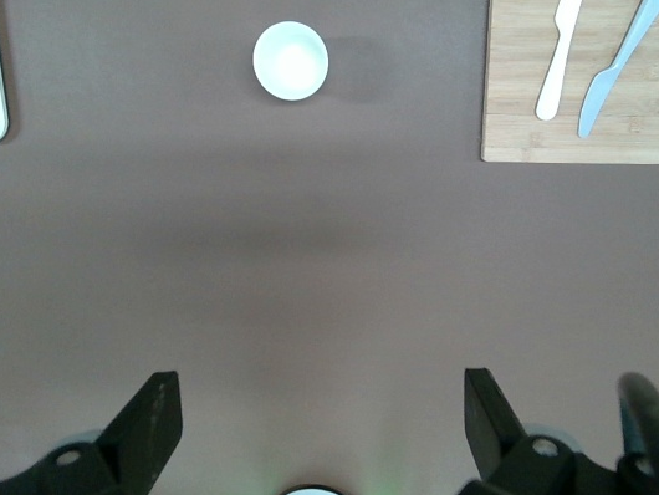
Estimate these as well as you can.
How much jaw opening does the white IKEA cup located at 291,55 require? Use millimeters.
about 75 mm
